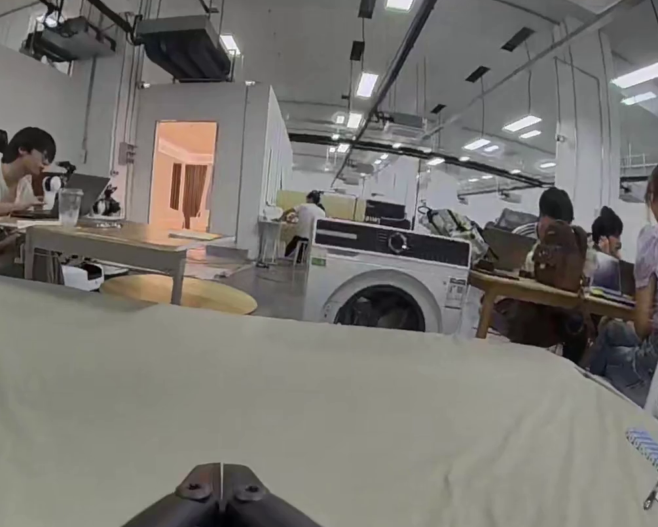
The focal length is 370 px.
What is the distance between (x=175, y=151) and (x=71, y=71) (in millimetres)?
2440

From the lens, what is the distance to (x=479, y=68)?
7810 mm

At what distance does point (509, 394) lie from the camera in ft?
2.21

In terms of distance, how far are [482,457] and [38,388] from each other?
60.9 centimetres

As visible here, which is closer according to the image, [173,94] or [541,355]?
[541,355]

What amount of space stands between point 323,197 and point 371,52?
11.715ft

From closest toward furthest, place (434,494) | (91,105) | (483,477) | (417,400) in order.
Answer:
1. (434,494)
2. (483,477)
3. (417,400)
4. (91,105)

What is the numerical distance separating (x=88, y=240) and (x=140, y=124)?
580.7 centimetres

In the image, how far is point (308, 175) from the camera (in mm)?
7999

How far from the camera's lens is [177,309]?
0.93m

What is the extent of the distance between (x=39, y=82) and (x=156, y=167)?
2.50 metres

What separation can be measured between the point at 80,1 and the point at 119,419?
6178mm

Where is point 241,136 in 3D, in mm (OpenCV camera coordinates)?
(-1363, -2152, 5953)

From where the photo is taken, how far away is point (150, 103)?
5716mm

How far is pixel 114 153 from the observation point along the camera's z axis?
5.18 metres

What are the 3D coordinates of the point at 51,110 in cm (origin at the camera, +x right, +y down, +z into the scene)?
(-401.0, -253.7, 430.2)

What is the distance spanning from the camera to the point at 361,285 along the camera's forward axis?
4.352 feet

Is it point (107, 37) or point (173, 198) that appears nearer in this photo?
point (107, 37)

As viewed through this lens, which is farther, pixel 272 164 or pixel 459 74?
pixel 459 74

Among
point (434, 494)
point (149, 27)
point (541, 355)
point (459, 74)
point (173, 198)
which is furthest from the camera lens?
point (459, 74)

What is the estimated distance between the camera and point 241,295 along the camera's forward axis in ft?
6.28

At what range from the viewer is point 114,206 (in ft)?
11.06

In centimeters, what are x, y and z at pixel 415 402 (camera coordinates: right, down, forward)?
(15.1, 22.0, 58.4)
